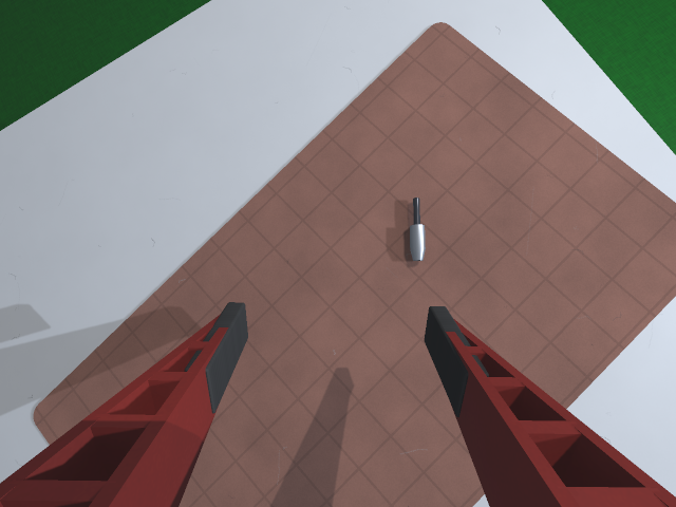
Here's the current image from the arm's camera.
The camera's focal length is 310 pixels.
**left shift needed to align gripper with the plug? Reply YES or NO.**
NO.

**lateral offset of pixel 127,250 from the gripper fingers, in metres? Number only. Use signs: + is left.**
+0.144

**Could you work out how far sideways the hand must move to line up with pixel 469,126, in metres? Number only. Positive means left.**
-0.087

**Homework: given the wrist camera view, must the robot's hand move up or down to point directly at the plug?**
up

**fingertips—pixel 556,296 distance, in metres? Number only.**
0.144

